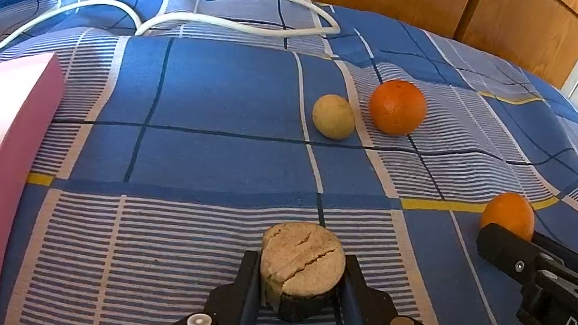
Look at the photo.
Prompt: In the camera image, which way does the gripper travel when it goes straight from the cracked tan fruit at (301, 258) over to the mandarin at (396, 102): right or left?
Response: Right.

Prompt: For someone standing behind the camera and facing the same way, is the cracked tan fruit at (301, 258) to their right or left of the mandarin at (396, 102)?
Response: Left.

